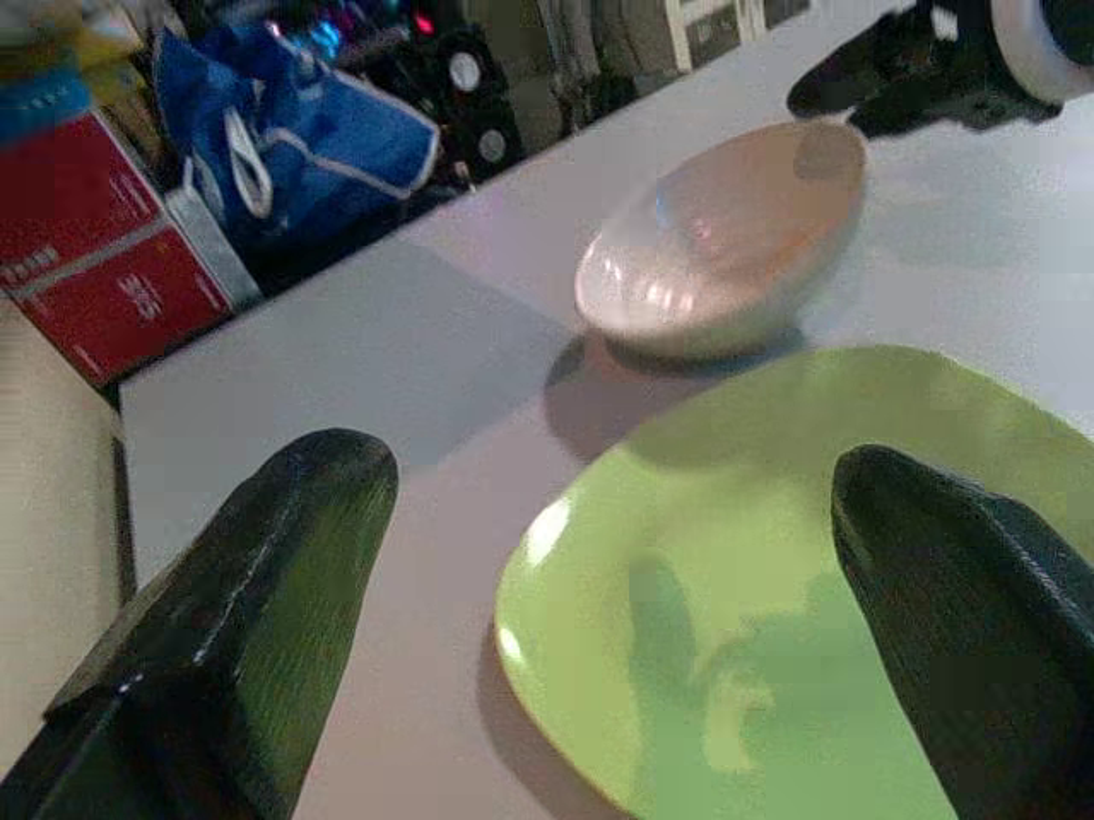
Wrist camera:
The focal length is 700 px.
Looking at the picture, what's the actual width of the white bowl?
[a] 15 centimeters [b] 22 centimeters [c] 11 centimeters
[a]
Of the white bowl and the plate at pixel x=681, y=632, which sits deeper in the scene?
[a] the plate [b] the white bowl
[b]
